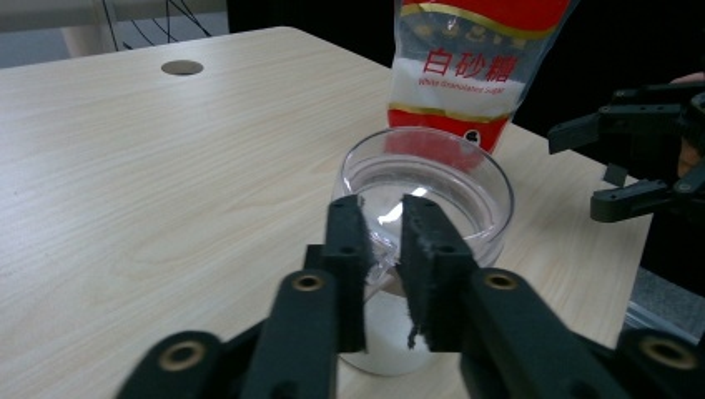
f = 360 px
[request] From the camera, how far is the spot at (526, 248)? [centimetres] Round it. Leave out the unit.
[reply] 29
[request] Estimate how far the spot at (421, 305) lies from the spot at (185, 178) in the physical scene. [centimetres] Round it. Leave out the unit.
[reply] 26
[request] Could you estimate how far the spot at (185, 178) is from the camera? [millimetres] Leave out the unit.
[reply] 295
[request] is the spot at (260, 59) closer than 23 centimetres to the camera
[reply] No.
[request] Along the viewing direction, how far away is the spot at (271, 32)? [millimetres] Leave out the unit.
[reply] 605
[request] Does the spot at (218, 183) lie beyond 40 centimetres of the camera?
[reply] No.
